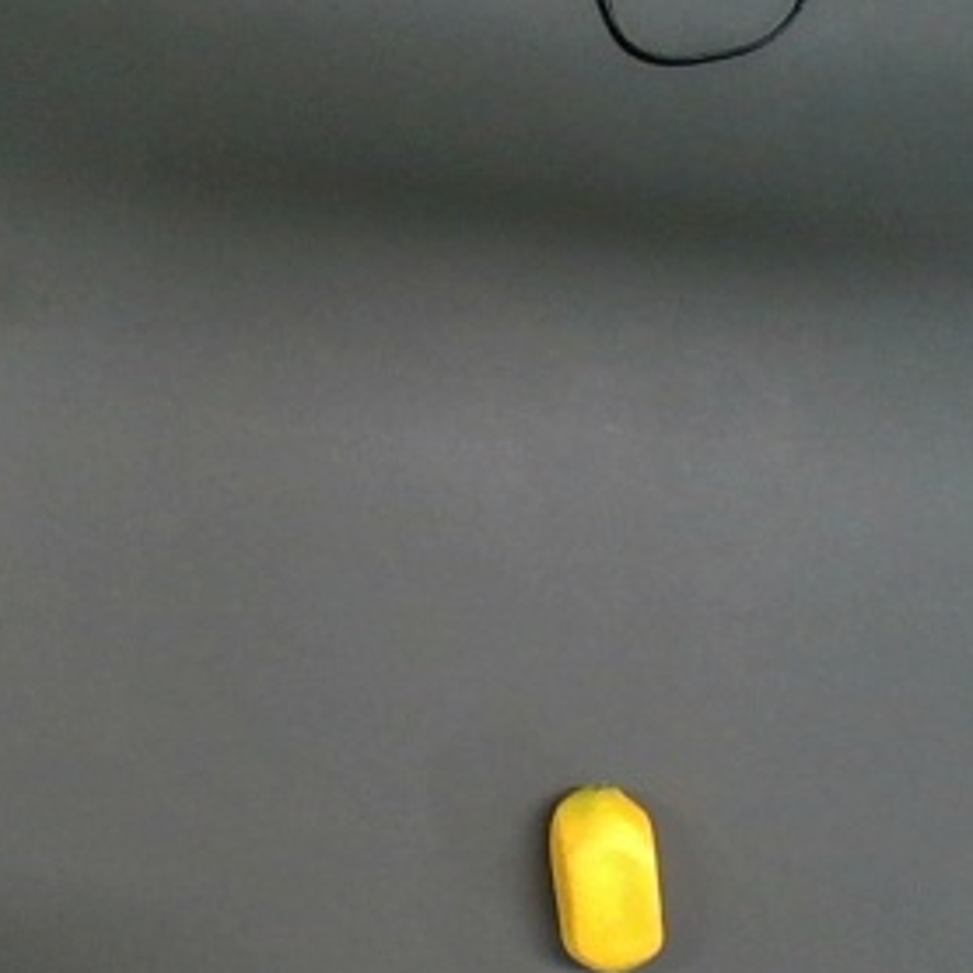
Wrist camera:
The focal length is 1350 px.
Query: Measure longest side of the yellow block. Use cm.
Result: 8.0
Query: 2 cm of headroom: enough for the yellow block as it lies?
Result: No
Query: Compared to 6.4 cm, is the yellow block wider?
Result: No
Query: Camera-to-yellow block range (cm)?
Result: 57.6
